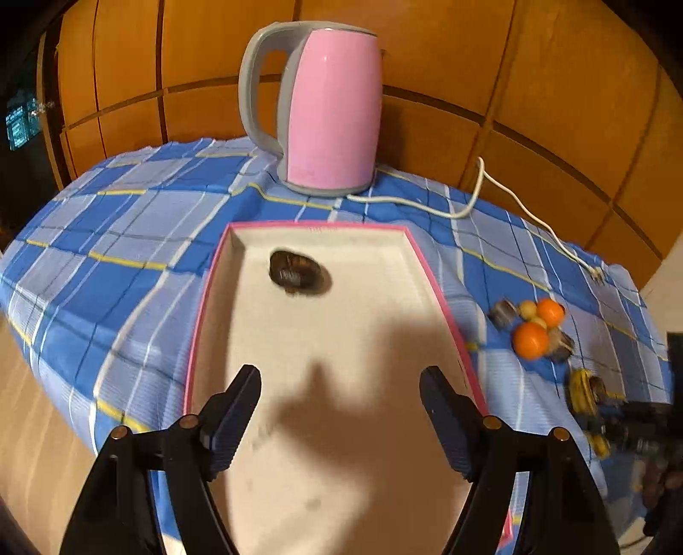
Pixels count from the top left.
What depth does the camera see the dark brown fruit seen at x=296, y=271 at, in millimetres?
204 millimetres.

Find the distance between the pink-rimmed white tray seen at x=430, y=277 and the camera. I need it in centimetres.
22.6 centimetres.

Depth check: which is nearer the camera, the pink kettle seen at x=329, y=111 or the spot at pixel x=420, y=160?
The pink kettle seen at x=329, y=111.

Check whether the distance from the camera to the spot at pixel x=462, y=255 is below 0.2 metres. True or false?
False.

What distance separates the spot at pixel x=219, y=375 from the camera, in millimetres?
168 millimetres.

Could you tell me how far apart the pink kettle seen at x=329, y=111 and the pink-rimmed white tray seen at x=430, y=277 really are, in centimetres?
22.1 centimetres.

